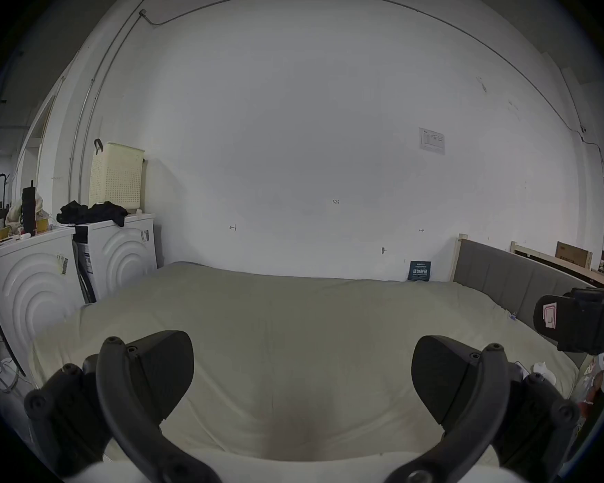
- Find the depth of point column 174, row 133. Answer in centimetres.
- As far as I can tell, point column 174, row 133 is 110.7 cm from the camera.
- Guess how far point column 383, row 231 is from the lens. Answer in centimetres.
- Point column 383, row 231 has a depth from the camera of 116.8 cm.
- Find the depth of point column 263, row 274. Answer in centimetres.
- Point column 263, row 274 lies at roughly 124.3 cm from the camera.
